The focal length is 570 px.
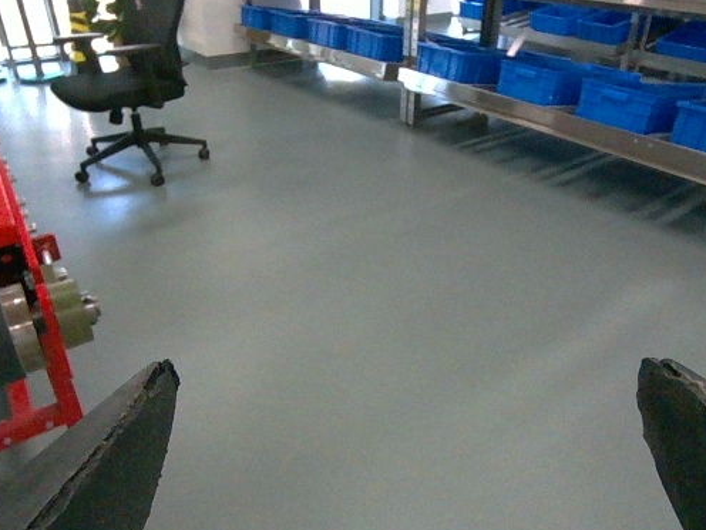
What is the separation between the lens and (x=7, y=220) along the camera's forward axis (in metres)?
0.634

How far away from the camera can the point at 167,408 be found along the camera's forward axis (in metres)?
0.095

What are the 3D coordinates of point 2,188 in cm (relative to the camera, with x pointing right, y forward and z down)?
(-44.0, 71.1, -9.6)

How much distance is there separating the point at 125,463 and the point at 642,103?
8.197ft

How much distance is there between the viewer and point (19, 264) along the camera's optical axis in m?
0.628

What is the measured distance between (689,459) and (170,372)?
3.29 inches

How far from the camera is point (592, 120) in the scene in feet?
7.692

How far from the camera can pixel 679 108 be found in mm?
2056

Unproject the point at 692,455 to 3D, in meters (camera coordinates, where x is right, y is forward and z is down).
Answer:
(0.051, 0.086, 0.029)

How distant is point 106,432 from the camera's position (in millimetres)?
78

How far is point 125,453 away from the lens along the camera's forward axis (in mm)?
80

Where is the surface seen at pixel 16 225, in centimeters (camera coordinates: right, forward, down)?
(-37.2, 62.8, -4.3)

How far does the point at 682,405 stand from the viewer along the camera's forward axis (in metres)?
0.088

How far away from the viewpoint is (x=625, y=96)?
7.331ft
